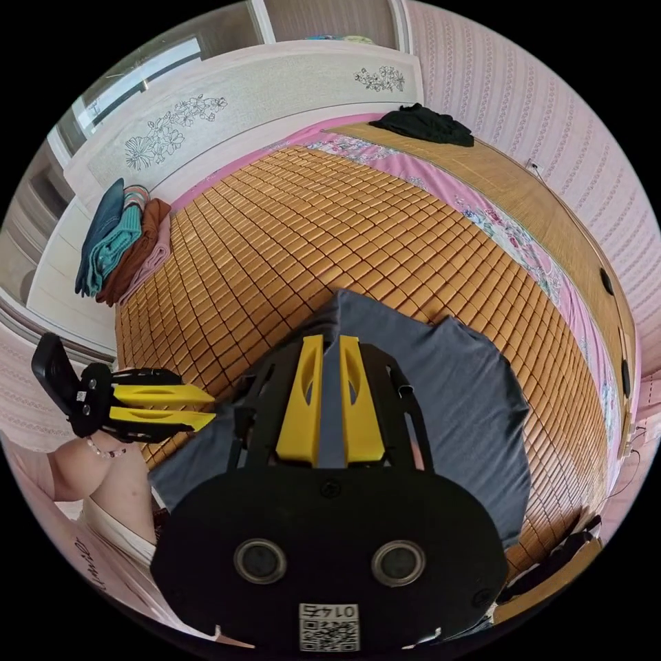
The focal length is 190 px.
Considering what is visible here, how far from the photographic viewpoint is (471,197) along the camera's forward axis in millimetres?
332

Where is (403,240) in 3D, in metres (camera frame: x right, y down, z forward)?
(0.124, -0.162, 0.291)

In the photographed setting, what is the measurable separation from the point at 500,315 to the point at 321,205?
1.257 ft

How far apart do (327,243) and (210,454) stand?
0.371 meters

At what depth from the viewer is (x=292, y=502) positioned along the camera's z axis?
4.0cm

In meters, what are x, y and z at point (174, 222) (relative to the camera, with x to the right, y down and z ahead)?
(-0.480, -0.349, 0.412)

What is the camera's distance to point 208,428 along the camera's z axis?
0.223 m

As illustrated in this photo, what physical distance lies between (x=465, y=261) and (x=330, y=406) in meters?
0.321

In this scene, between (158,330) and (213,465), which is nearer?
(213,465)

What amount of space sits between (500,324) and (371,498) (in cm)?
32.5

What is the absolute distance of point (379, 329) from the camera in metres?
0.245

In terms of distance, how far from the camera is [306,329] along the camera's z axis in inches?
9.99

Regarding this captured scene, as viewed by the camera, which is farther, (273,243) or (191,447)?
(273,243)

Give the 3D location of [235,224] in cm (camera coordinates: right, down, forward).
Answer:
(-21.0, -24.4, 35.2)

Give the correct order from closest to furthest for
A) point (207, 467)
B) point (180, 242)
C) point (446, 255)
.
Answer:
point (207, 467), point (446, 255), point (180, 242)

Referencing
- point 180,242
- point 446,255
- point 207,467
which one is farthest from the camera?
point 180,242

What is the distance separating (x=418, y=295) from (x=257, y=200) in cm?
41.7

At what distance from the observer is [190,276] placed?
317 millimetres

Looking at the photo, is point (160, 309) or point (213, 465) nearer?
point (213, 465)

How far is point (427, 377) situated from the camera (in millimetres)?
221

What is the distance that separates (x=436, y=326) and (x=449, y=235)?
19.7 centimetres

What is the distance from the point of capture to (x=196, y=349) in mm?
262

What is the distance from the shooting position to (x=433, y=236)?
11.47 inches
